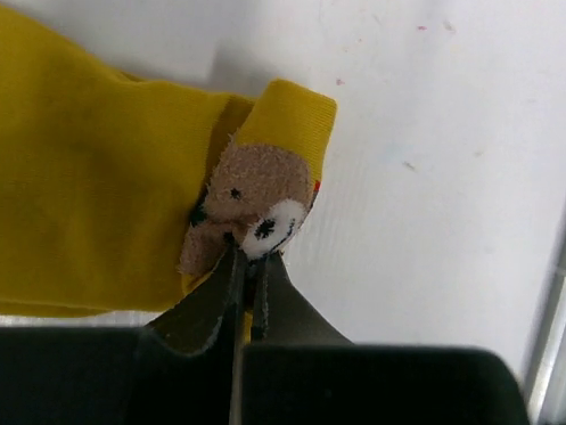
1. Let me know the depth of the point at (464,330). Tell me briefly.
Estimated at 9.1 inches.
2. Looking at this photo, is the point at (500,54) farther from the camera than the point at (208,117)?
yep
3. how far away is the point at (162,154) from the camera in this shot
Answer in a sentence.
It's about 5.1 inches away.
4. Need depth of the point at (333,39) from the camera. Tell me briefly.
About 6.3 inches.
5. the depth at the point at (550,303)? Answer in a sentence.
The depth is 10.2 inches.
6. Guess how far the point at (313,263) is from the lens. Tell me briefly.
Maybe 7.1 inches.
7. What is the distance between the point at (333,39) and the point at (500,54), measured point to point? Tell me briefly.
Best guess: 3.4 inches.
